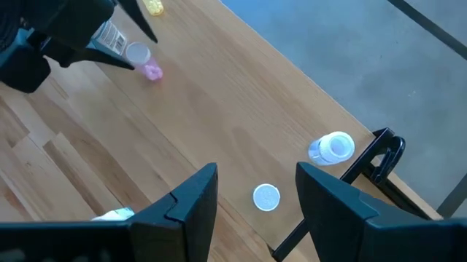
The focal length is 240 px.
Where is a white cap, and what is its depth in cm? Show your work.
Position in the image: (266, 195)
Edge pixels: (253, 193), (278, 201)
Apparent size = sqrt((278 - 253)^2 + (201 - 193)^2) = 26 px
Physical size ≈ 2.7 cm
Distance from the camera = focal length * physical size / apparent size = 240 * 2.7 / 26 = 24.9 cm
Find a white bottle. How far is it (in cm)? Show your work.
Position in the image: (331, 150)
Edge pixels: (326, 135), (336, 163)
Apparent size = sqrt((336 - 326)^2 + (163 - 135)^2) = 30 px
Physical size ≈ 3.1 cm
Distance from the camera = focal length * physical size / apparent size = 240 * 3.1 / 30 = 24.8 cm
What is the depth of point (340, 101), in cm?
131.6
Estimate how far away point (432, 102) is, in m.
1.321
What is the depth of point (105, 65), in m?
0.333
